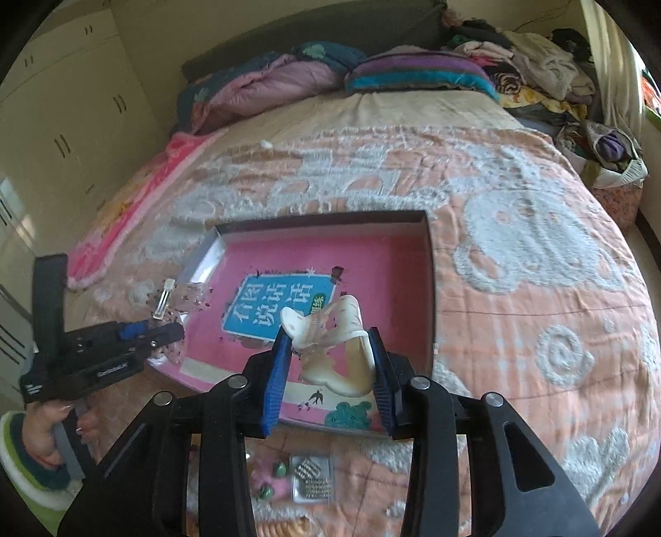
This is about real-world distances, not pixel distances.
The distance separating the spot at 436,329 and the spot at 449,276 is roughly 89 mm.
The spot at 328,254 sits 304 mm from the camera.
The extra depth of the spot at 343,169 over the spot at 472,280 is 208 mm.
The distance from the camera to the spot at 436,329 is 174 mm.
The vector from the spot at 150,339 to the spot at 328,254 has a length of 216 mm.
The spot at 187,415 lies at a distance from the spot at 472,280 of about 258 mm.
